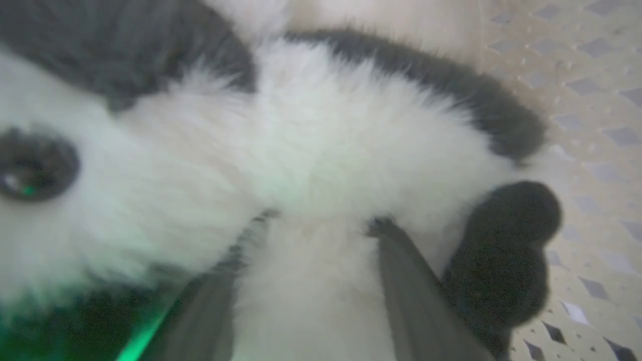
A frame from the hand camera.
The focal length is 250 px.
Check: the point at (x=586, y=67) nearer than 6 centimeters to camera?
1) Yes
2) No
2

